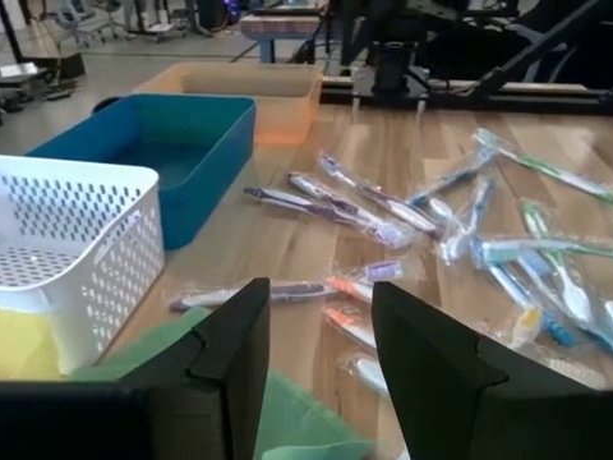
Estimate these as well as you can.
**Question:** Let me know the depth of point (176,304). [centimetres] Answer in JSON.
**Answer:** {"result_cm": 32}

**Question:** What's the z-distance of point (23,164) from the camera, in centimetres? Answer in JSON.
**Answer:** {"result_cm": 34}

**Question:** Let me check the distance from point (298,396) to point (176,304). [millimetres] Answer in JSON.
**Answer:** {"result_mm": 123}

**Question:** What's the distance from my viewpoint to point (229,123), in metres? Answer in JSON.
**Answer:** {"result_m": 0.55}

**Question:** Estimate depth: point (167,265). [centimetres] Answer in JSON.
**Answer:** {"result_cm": 36}

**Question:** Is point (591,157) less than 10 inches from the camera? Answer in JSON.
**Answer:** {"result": false}

